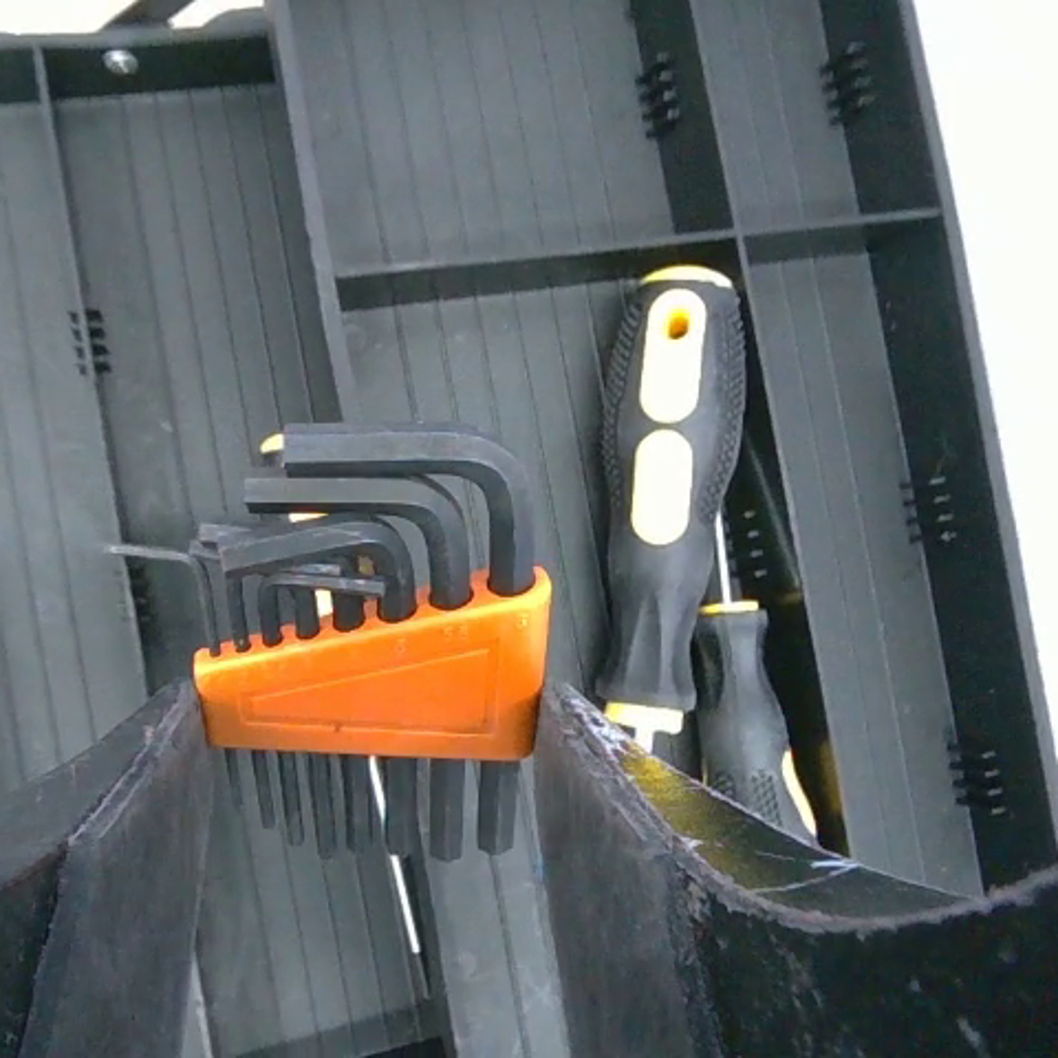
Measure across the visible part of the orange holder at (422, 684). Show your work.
Physical span ≈ 4.9 cm
Opposite edges: (195, 663), (545, 663)
Span in pixels = 545 - 195 = 350 px
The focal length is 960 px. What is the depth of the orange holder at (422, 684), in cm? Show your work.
Distance = focal length × physical span / span in pixels = 960 × 4.9 / 350 = 13.4 cm
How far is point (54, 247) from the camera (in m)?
0.26
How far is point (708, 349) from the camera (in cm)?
20.6
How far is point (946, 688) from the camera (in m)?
0.24
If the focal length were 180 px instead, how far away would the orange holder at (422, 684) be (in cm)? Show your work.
Distance = focal length × physical span / span in pixels = 180 × 4.9 / 350 = 2.5 cm
